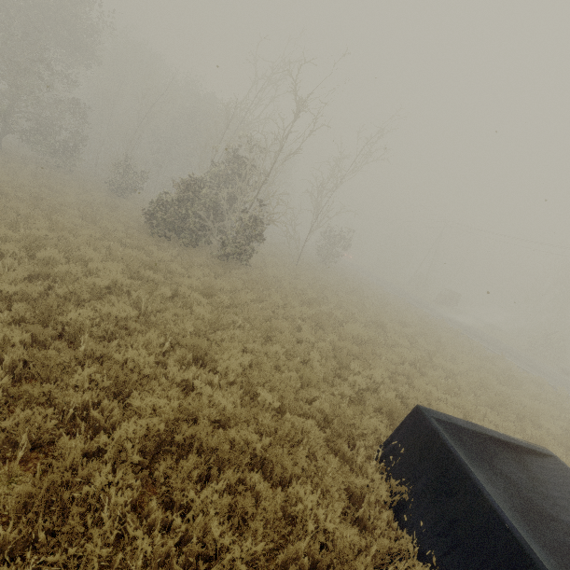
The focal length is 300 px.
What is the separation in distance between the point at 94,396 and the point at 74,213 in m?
12.9

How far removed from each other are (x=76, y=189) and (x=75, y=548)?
70.4ft

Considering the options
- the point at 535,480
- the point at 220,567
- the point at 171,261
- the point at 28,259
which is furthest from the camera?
the point at 171,261

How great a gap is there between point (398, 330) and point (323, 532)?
505 inches

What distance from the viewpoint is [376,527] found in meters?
4.01

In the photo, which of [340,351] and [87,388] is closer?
[87,388]

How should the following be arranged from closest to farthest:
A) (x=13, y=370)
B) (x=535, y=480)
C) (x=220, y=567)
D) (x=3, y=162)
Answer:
1. (x=220, y=567)
2. (x=13, y=370)
3. (x=535, y=480)
4. (x=3, y=162)

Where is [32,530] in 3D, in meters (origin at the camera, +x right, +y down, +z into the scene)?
(-2.33, 2.26, 2.77)

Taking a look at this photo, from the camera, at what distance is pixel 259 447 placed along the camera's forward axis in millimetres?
4317

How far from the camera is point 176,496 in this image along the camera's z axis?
11.3 ft

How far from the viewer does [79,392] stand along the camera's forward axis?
13.3 feet

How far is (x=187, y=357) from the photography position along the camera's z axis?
6.28m

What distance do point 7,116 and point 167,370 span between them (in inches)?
1152

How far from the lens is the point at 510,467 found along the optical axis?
16.9ft

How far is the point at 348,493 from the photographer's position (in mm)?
4745

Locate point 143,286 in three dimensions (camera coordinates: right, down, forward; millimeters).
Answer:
(-4214, 50, 8874)

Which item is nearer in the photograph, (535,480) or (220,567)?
(220,567)

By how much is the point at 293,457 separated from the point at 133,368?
326 cm

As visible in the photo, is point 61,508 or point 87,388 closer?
point 61,508

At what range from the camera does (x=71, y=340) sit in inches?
227
